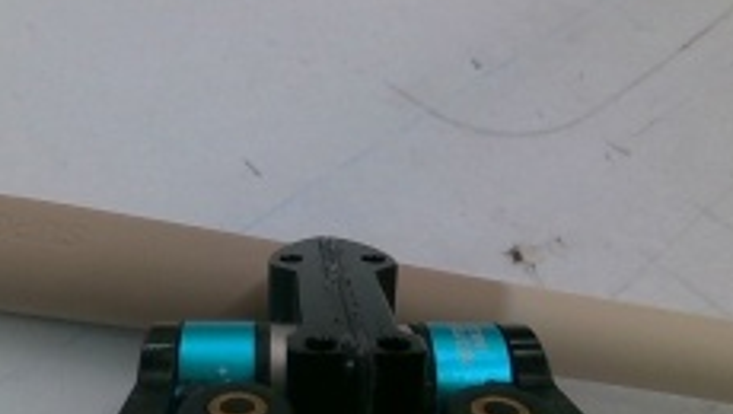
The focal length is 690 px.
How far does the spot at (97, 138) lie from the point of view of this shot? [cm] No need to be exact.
15 centimeters
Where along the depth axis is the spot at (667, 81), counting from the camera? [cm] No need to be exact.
18 centimeters
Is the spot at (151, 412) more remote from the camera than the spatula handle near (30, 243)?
no
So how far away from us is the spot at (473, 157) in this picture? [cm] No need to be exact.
16 centimeters
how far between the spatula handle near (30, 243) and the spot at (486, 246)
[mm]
86 millimeters
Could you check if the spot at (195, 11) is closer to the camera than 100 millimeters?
no
